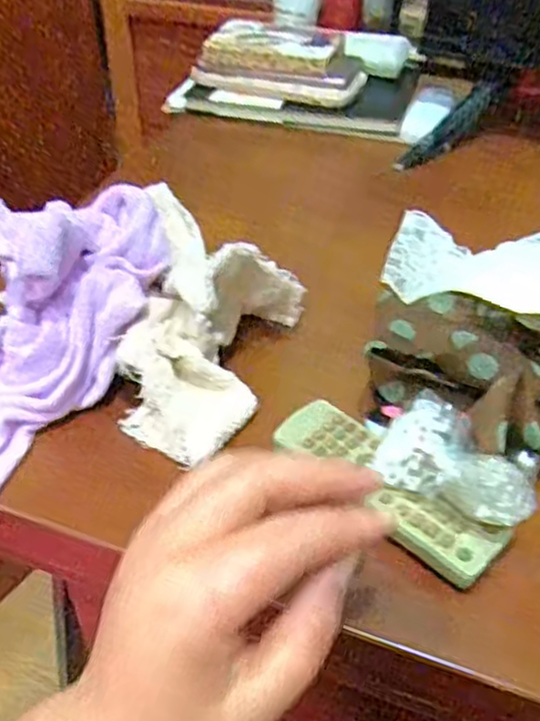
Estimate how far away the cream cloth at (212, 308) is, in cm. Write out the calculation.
Edges: (167, 187), (169, 459)
True size ≈ 14.8 cm
Size in pixels = √((169 - 167)² + (459 - 187)²) = 272 px
Focal length ≈ 690 px
Depth = focal length × true size / size in pixels = 690 × 14.8 / 272 = 37.5 cm
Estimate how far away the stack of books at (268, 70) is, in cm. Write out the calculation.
Edges: (200, 50), (367, 76)
True size ≈ 16.2 cm
Size in pixels = √((367 - 200)² + (76 - 50)²) = 169 px
Depth = focal length × true size / size in pixels = 690 × 16.2 / 169 = 66.1 cm
